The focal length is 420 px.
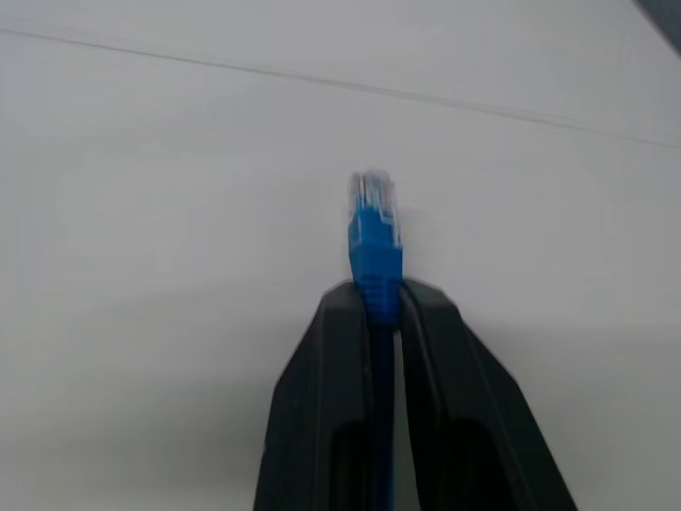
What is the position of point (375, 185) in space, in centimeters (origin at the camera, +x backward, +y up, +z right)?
(-10.9, 1.8, 1.0)

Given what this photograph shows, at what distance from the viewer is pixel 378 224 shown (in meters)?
0.100

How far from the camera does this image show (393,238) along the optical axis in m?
0.099

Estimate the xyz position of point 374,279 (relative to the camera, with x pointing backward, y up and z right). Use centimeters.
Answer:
(-9.2, -0.5, 0.8)

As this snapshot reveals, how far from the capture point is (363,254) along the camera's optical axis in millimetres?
95

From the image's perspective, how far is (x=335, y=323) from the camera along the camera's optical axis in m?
0.071

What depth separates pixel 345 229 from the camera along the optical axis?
120 mm

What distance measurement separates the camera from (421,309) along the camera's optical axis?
0.248ft

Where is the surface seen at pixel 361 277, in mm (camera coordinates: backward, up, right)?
(-92, -5, 6)

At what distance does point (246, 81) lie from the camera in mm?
158

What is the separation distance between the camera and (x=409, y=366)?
0.252 feet

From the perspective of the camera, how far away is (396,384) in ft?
0.314
